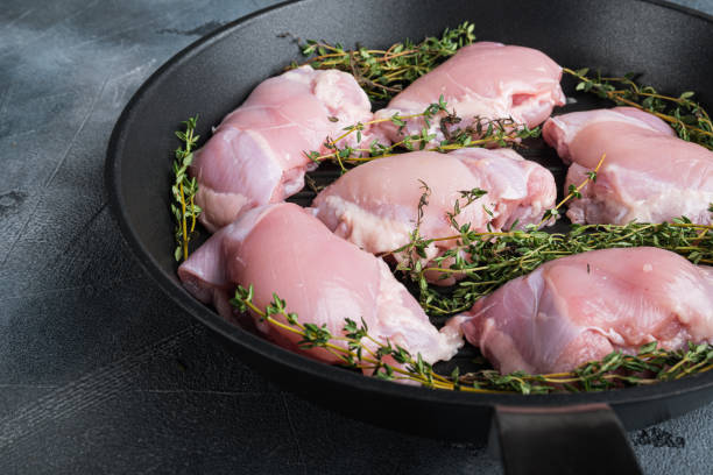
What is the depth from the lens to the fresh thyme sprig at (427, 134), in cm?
60.8
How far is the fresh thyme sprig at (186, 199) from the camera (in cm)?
57.7
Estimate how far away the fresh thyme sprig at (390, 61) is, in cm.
65.6
